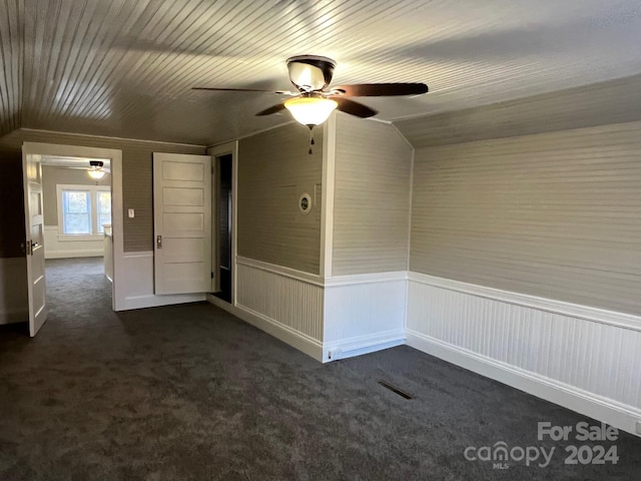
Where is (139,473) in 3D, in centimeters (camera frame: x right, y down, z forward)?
(-100, 129, 228)

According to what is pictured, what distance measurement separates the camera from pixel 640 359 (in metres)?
2.79

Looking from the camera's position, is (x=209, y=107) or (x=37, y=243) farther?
(x=37, y=243)

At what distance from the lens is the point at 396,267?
4.35 metres

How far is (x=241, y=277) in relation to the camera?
5.31m

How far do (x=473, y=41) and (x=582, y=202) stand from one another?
170cm

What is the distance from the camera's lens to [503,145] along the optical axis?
3.54 m

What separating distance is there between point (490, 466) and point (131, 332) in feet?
12.8

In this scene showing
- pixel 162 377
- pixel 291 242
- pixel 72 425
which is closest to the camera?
pixel 72 425

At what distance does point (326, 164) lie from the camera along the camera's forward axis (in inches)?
149

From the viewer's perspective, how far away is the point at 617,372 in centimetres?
290

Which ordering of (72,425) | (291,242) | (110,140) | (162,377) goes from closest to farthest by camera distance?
(72,425)
(162,377)
(291,242)
(110,140)

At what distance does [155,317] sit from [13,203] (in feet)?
7.04

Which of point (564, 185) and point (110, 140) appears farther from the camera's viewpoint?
point (110, 140)

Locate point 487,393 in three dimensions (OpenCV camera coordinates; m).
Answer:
(1.35, 1.24, 3.35)

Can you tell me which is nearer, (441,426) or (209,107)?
(441,426)

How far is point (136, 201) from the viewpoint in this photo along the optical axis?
224 inches

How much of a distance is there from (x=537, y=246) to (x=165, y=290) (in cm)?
474

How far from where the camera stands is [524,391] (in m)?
3.40

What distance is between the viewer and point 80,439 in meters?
2.60

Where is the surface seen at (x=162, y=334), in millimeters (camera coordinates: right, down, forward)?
(-1789, 1062, 4684)

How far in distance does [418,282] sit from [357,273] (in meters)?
0.74

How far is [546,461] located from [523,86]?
2370 mm
